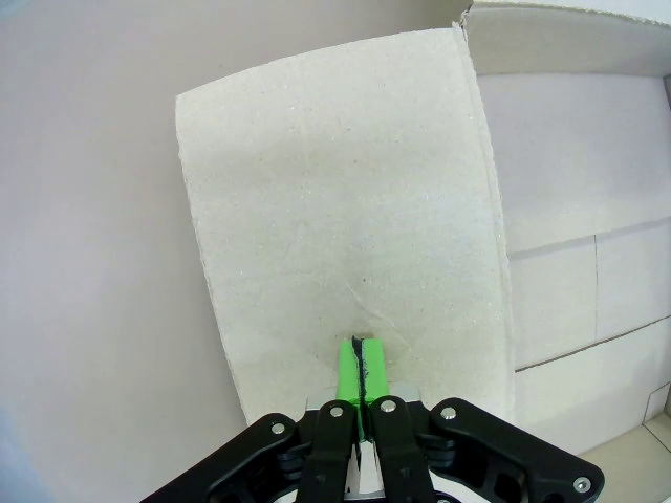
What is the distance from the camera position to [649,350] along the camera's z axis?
262 mm

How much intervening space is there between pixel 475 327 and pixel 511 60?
6.59 inches

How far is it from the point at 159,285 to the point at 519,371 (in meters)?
0.28

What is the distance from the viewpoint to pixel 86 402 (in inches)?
10.94

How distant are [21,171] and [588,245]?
0.47 metres

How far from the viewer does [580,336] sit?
258 mm

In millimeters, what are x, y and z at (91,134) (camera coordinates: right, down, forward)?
(-186, -93, 240)

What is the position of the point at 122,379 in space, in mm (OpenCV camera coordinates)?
(-177, 104, 272)

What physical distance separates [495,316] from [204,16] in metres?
0.27

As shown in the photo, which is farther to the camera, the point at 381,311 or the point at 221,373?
the point at 221,373

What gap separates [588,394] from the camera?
267 millimetres

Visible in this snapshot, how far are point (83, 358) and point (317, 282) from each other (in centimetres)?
25.6

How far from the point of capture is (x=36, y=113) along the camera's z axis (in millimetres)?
236

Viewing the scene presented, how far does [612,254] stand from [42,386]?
20.74 inches

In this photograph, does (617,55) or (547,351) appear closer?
(617,55)

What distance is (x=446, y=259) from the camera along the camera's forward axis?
0.14 m

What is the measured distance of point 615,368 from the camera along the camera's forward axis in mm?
264

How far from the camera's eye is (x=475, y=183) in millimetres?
138

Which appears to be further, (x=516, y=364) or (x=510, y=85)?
(x=516, y=364)

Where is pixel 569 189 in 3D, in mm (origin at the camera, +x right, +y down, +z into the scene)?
(172, -49, 238)

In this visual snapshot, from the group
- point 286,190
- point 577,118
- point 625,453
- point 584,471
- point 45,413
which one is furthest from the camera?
point 45,413

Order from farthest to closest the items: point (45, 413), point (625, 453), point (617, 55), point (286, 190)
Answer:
point (45, 413) > point (625, 453) > point (617, 55) > point (286, 190)

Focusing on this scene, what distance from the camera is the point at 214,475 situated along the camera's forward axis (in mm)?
80
